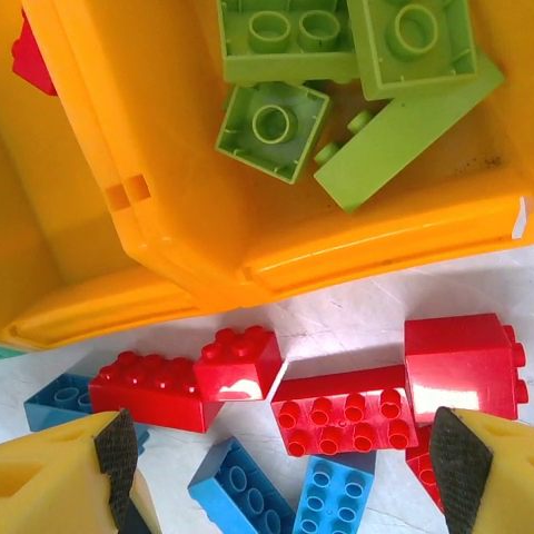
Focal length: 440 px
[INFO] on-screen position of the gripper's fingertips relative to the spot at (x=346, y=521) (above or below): above
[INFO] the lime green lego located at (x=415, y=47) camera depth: 124 millimeters
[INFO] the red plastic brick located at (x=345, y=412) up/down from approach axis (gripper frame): 72 millimeters down
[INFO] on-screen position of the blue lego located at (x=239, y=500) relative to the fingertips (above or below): below
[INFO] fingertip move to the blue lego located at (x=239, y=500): 20 millimeters left, 134 millimeters down, 81 millimeters forward
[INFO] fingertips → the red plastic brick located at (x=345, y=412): 111 millimeters
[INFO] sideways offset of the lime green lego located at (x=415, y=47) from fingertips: 38 millimeters right
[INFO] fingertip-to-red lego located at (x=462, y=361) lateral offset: 69 millimeters right
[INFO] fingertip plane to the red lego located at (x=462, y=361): 65 millimeters
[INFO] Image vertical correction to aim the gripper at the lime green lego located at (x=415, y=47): up
